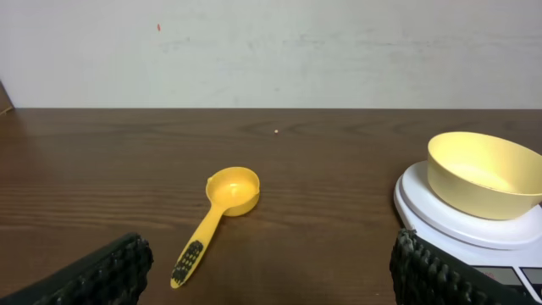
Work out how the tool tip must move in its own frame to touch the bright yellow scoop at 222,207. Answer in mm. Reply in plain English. The hand-frame displacement from the fingertips to the bright yellow scoop at 222,207 is 57 mm to the left, 123 mm down and 184 mm forward.
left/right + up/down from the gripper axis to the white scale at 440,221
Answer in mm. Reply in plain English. The alignment correction needed for the white scale at 440,221 in the gripper frame is 172 mm to the right and 113 mm down.
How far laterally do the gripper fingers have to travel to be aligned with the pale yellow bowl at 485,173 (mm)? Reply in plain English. Compared with the fingertips, the pale yellow bowl at 485,173 sits off to the side by 257 mm to the right.
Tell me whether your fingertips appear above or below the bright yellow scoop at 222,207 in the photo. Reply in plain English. In the photo, the fingertips are below the bright yellow scoop at 222,207.
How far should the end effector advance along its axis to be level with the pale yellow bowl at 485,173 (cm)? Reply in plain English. The along-axis distance from the fingertips to the pale yellow bowl at 485,173 works out to 21 cm.
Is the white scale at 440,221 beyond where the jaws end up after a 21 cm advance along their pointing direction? nope
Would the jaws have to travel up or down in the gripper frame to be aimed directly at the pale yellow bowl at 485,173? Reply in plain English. To aim directly at the pale yellow bowl at 485,173, the end effector must shift, in its own frame, down.
